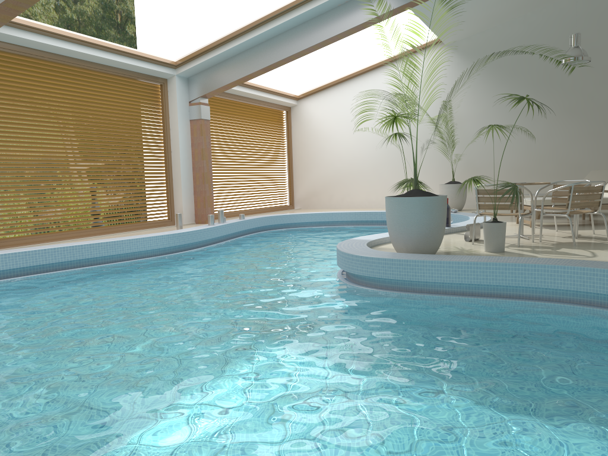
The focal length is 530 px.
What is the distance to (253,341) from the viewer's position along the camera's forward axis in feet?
12.1

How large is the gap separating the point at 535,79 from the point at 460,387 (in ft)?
38.3

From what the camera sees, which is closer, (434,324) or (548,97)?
(434,324)

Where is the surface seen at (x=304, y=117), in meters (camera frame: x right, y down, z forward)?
(0.03, -3.21, 15.35)

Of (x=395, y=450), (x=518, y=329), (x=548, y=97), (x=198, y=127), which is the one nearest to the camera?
(x=395, y=450)

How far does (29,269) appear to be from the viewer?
684 centimetres

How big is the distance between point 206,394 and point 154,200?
8570mm

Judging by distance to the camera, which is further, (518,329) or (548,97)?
(548,97)

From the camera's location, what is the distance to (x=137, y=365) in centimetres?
327

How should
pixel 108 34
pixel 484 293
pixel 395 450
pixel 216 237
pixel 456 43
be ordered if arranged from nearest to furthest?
pixel 395 450, pixel 484 293, pixel 216 237, pixel 456 43, pixel 108 34

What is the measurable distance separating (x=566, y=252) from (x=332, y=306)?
109 inches

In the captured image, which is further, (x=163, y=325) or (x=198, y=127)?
(x=198, y=127)

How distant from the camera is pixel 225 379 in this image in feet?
9.83

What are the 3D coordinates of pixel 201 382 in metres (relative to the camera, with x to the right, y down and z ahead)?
(-0.58, 0.87, 2.97)

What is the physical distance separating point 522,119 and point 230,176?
7279 mm

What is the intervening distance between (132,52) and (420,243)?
6.72 meters

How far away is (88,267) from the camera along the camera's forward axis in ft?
24.0

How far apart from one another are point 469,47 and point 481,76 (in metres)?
0.81

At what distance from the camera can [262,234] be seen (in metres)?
11.2

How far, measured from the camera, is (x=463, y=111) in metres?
13.3

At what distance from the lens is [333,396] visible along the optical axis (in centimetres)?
271

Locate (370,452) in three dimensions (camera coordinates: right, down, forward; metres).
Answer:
(0.27, 0.91, 2.14)

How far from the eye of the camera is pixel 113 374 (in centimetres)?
313
